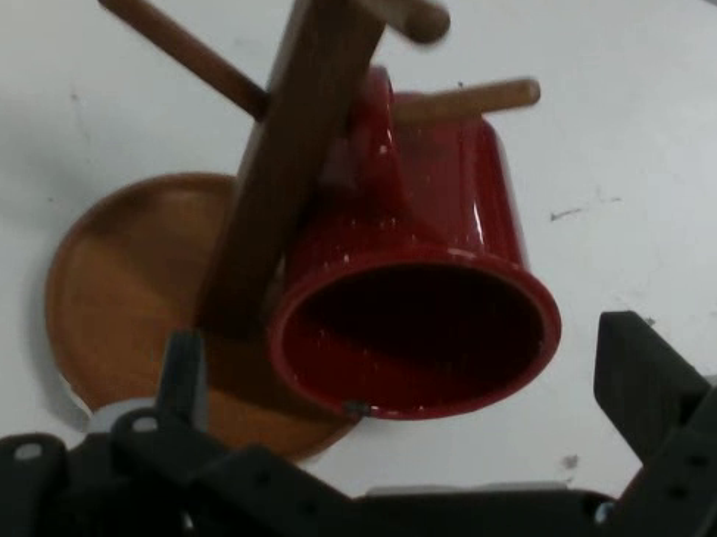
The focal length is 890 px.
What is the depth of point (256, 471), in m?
0.118
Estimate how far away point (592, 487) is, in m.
0.390
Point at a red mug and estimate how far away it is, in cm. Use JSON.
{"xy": [412, 314], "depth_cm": 36.8}
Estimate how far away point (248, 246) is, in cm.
32.3
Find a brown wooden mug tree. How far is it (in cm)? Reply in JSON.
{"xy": [180, 250], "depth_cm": 39.5}
